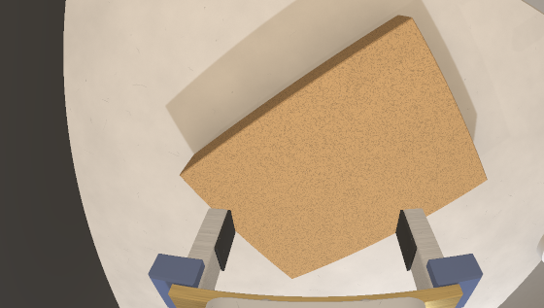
Checking: how far is the box located at (342, 154) from my camera right now (centimetres)? Return JSON.

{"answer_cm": 21.0}

Checking: how far is the surface at (529, 91) from my camera right now (centimetres)? Return JSON.

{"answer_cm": 19.2}

Checking: how far is the surface at (62, 131) from my camera right now (centimetres)? Return JSON.

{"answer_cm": 52.2}

Checking: how far is the surface at (18, 143) from my camera right now (centimetres)? Return JSON.

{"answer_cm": 39.8}

Checking: how far is the surface at (214, 135) from my camera right now (centimetres)? Return JSON.

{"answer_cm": 26.0}

Checking: how far is the surface at (106, 123) from my camera right now (centimetres)? Return JSON.

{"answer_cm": 27.3}

Estimate how far from the lens the surface at (40, 292) is. In centimetres, please. Return JSON.

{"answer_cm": 47.9}

What's the distance between the surface at (368, 8) and the box located at (342, 154) (centimetres)? Return JSON.

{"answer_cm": 11.1}

